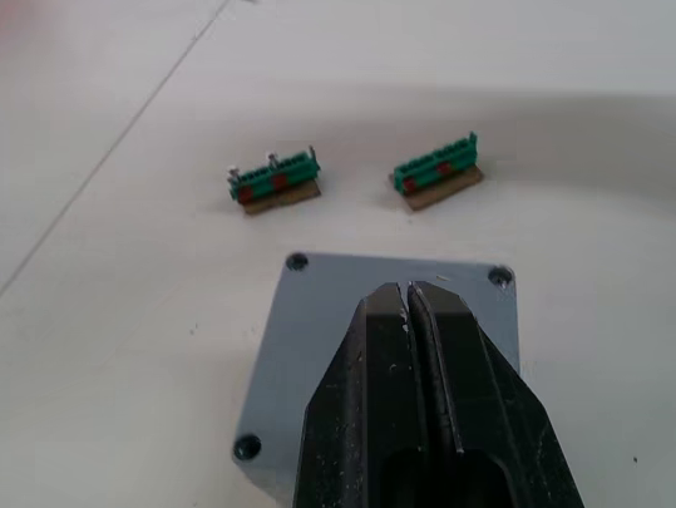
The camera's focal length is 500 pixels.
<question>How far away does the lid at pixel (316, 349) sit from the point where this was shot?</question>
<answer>Somewhere near 14cm.</answer>
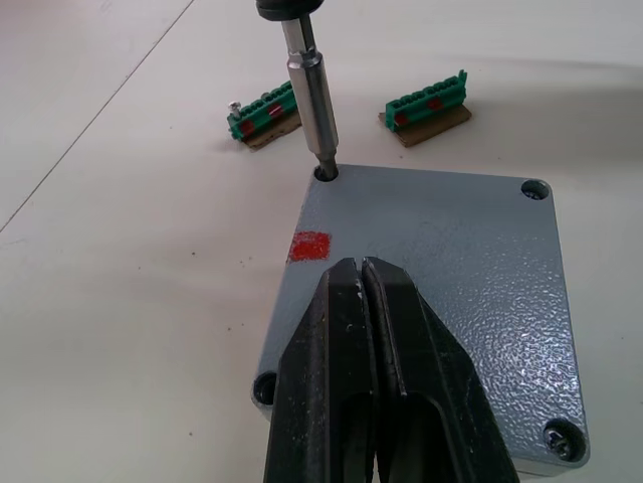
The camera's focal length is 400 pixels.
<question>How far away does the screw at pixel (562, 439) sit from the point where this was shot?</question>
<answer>Somewhere near 8cm.</answer>
